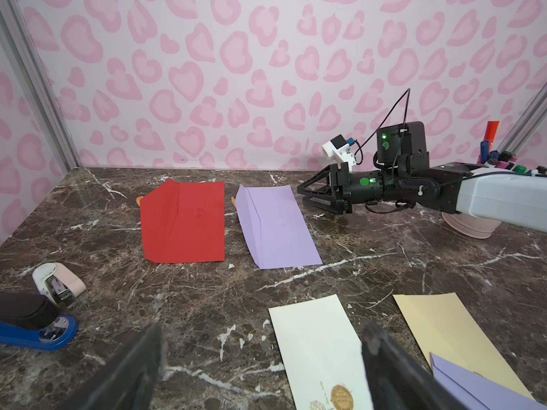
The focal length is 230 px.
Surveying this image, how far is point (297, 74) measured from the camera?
51.7cm

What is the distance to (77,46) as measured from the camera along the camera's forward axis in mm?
416

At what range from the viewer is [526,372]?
1.032 ft

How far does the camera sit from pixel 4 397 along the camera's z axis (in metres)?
0.218

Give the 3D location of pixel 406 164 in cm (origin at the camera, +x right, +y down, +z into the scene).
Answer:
(21.5, -6.1, 38.7)

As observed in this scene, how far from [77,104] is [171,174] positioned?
233 millimetres

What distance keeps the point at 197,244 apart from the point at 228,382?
20.1 centimetres

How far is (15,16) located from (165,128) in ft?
0.930

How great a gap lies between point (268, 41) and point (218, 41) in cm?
10.2

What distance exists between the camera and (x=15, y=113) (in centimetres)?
40.5

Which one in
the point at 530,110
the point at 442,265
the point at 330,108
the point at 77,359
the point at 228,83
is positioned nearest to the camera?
the point at 77,359

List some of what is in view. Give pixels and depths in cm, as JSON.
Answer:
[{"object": "red envelope", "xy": [184, 223], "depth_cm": 42.2}, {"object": "lilac envelope", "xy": [276, 227], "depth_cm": 44.9}, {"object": "cream envelope", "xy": [316, 344], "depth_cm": 30.1}]

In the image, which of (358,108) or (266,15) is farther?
(358,108)

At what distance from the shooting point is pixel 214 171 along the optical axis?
56.5 cm

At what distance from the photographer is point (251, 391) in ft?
0.837

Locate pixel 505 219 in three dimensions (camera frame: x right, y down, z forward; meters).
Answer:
(0.281, 0.016, 0.296)

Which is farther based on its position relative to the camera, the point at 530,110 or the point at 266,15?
the point at 530,110

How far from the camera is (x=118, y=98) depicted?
18.82 inches
